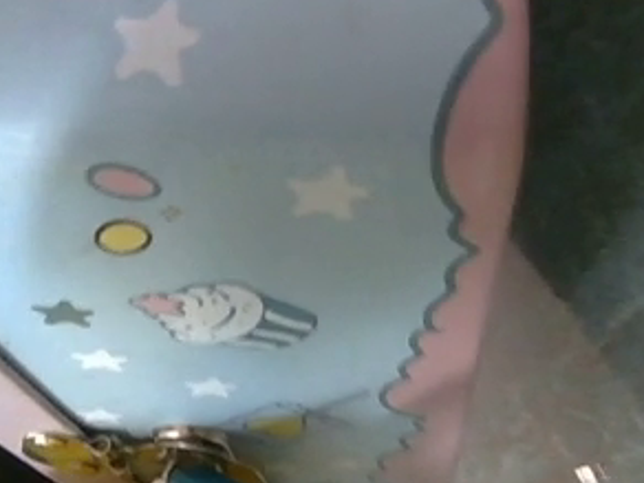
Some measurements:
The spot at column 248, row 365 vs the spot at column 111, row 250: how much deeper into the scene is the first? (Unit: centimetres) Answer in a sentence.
Along the viewing axis, the spot at column 248, row 365 lies beyond the spot at column 111, row 250 by 2.1 centimeters.

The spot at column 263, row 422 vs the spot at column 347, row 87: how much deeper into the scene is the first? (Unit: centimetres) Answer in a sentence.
Along the viewing axis, the spot at column 263, row 422 lies beyond the spot at column 347, row 87 by 5.0 centimeters.

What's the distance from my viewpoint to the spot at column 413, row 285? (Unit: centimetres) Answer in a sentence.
The distance from the camera to the spot at column 413, row 285 is 8.8 centimeters.

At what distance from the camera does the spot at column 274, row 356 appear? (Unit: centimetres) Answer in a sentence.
Along the camera's viewing axis, the spot at column 274, row 356 is 10.1 centimeters out.

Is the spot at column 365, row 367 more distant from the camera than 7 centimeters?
yes

